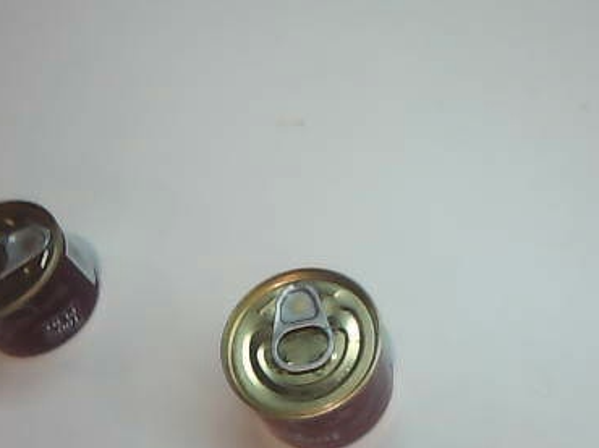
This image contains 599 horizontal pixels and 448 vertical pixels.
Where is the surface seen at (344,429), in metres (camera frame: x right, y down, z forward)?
(0.015, 0.069, 0.244)

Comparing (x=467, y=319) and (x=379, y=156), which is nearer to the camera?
(x=467, y=319)

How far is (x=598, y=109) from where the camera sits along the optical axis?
12.29 inches

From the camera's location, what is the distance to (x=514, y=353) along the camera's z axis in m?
0.26

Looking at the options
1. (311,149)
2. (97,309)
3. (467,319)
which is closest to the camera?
(467,319)

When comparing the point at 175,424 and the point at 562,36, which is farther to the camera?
the point at 562,36

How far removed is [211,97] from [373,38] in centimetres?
8.6

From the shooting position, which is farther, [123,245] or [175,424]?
[123,245]

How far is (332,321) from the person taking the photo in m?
0.24

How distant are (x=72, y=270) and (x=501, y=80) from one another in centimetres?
20.4

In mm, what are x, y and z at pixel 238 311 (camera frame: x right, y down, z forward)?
(-21, 30, 254)

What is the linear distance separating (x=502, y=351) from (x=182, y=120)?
0.20 metres

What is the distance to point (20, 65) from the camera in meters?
0.42

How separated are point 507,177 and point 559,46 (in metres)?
0.08

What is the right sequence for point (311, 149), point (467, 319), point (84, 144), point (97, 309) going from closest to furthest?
point (467, 319) < point (97, 309) < point (311, 149) < point (84, 144)

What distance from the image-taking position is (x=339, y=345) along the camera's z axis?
23.9cm

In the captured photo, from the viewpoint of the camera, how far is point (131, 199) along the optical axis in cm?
34.6

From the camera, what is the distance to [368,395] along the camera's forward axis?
0.24 meters

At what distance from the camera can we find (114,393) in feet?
0.95

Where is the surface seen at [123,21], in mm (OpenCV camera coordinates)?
(-98, -113, 424)

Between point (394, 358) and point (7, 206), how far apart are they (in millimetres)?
170

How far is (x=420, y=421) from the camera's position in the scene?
25.5 centimetres

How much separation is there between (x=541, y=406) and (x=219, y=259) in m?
0.14
